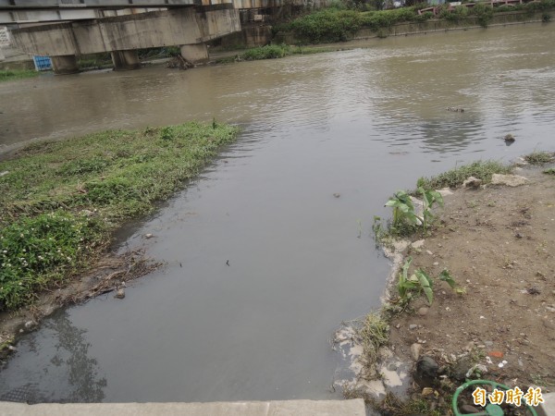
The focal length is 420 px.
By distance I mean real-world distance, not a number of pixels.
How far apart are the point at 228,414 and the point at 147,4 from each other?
21091 millimetres

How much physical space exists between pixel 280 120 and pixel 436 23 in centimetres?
2423

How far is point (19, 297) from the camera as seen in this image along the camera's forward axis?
171 inches

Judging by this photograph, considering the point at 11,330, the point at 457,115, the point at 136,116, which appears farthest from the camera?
the point at 136,116

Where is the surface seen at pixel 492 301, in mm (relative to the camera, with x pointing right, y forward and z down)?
(1832, 3566, 800)

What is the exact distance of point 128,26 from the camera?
24.7 m

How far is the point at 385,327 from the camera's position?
3492 millimetres

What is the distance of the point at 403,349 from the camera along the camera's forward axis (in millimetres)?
3316

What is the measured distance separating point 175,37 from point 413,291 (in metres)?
23.7

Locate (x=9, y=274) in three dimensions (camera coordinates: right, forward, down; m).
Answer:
(-2.86, 4.46, 0.71)

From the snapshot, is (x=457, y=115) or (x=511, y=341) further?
(x=457, y=115)

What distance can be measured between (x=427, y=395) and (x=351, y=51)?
79.3 feet

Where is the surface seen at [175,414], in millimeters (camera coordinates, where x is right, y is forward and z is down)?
(-674, 2760, 1363)

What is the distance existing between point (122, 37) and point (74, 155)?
1965cm

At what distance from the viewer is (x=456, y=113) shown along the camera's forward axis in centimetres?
944

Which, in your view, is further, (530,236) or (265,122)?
(265,122)

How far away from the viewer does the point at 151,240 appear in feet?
17.8

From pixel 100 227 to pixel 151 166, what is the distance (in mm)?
2098

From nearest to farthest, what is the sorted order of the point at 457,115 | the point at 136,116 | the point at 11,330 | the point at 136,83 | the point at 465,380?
the point at 465,380 → the point at 11,330 → the point at 457,115 → the point at 136,116 → the point at 136,83

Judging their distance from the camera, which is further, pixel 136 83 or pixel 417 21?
pixel 417 21

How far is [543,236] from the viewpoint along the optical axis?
14.3 ft

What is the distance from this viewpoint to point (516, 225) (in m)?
4.65

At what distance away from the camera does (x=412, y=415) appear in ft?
9.16
